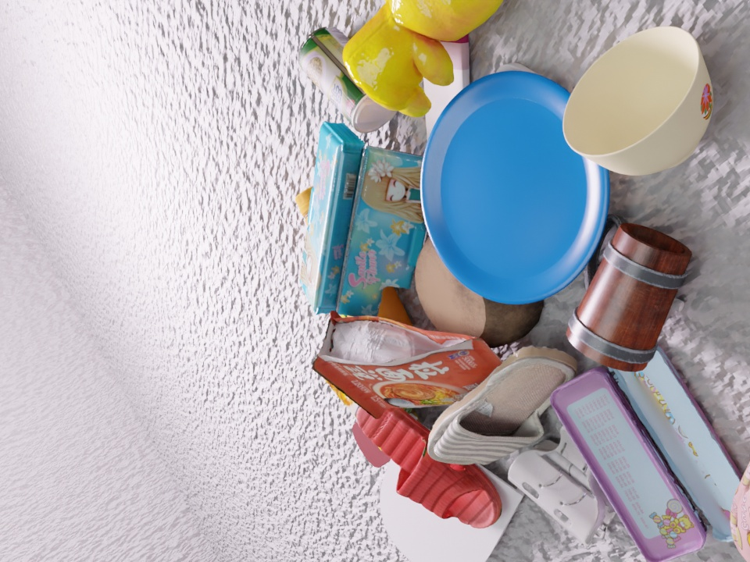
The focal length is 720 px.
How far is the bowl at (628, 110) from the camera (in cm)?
56.4
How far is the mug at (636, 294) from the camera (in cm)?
65.1
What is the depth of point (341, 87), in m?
0.811
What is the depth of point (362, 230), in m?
0.832
